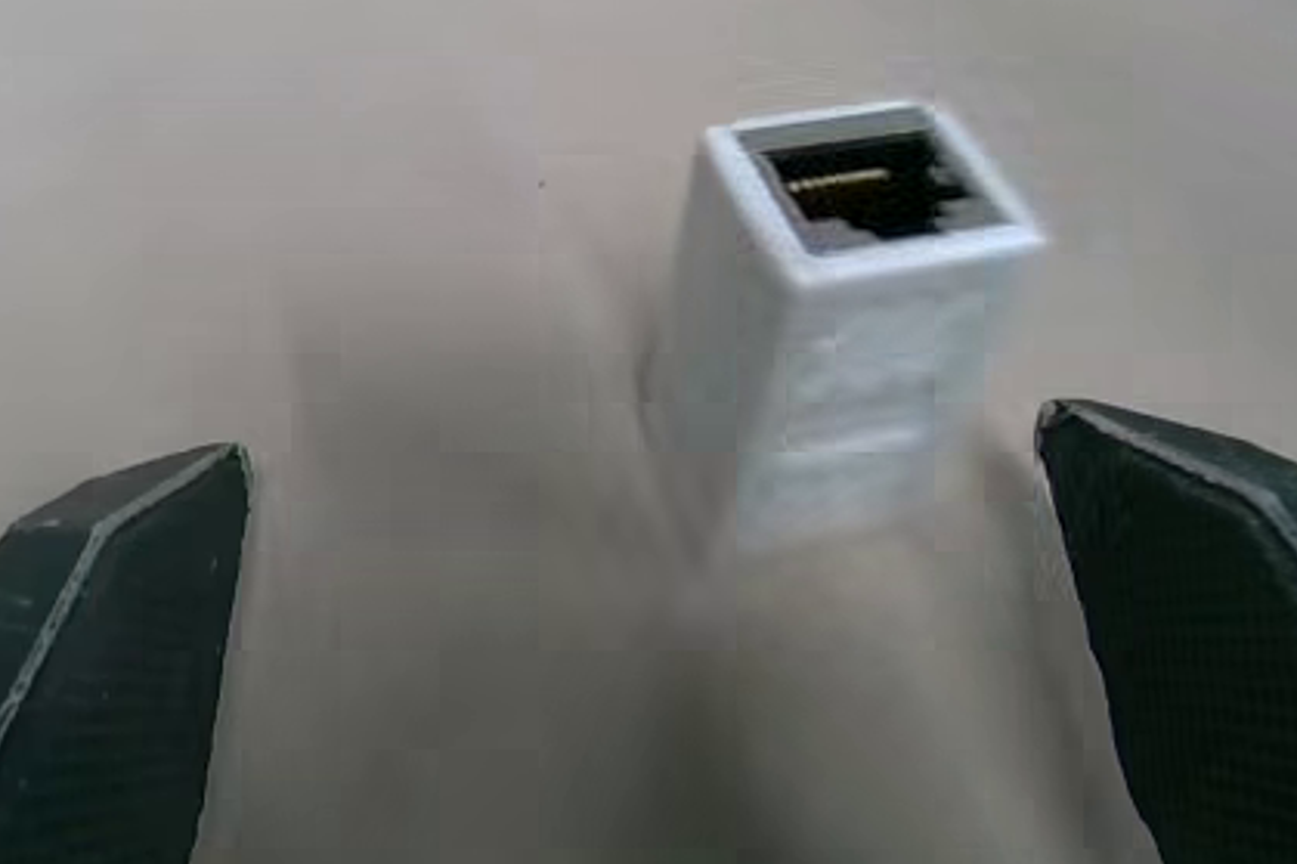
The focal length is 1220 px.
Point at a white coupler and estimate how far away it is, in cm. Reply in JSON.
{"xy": [849, 320], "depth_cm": 9.1}
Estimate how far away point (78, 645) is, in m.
0.067
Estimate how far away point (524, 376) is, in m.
0.118
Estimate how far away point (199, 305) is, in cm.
12.3
